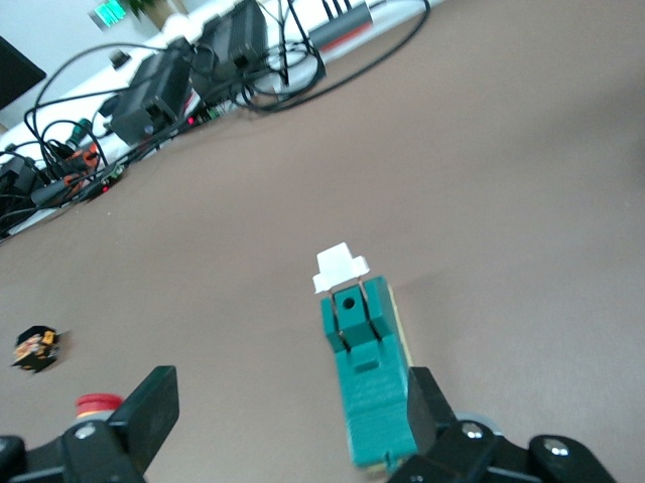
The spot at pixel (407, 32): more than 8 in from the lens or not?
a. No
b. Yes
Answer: b
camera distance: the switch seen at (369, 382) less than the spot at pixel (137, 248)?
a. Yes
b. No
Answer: a
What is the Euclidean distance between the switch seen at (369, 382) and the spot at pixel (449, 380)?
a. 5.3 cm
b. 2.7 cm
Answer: a
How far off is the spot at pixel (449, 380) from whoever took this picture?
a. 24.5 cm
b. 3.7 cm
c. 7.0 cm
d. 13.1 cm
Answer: a
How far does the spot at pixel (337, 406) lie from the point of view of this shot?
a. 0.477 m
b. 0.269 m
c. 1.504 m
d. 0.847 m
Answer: b
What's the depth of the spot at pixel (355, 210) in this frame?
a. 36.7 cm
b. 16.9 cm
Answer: a
